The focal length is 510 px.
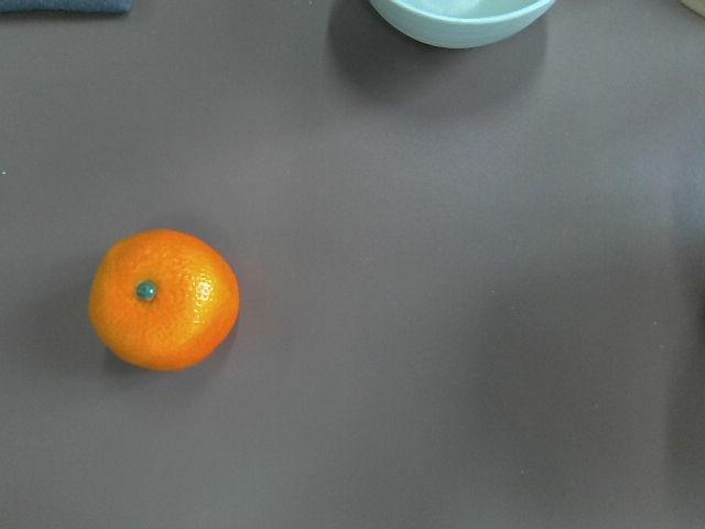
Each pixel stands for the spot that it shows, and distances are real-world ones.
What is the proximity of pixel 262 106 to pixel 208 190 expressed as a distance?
2.44 inches

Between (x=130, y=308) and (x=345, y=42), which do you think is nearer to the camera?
(x=130, y=308)

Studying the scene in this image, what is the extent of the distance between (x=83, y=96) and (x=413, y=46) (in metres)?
0.211

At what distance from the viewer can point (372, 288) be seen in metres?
0.291

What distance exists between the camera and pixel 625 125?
0.989 ft

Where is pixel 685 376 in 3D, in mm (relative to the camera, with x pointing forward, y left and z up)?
(275, -179, -61)

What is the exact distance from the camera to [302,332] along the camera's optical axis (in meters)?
0.288

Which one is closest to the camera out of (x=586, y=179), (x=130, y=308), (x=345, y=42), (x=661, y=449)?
(x=130, y=308)

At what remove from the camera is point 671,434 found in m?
0.269

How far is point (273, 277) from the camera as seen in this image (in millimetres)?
295

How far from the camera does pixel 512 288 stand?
0.943 ft

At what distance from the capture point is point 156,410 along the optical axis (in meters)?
0.284

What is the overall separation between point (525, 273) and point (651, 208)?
82 mm

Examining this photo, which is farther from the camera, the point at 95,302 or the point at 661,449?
the point at 661,449

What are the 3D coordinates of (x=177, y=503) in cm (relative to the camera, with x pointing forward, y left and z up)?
(27.4, 9.5, -13.0)

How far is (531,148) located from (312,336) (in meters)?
0.170

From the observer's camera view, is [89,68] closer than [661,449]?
No

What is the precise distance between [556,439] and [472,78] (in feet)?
0.701

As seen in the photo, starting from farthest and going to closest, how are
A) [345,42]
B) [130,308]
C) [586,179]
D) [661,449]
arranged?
[345,42], [586,179], [661,449], [130,308]

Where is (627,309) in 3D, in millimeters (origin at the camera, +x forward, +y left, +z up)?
(282, -152, -26)

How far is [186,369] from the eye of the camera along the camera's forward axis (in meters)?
0.287

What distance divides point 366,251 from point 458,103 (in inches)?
4.24

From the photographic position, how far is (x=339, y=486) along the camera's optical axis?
0.894ft
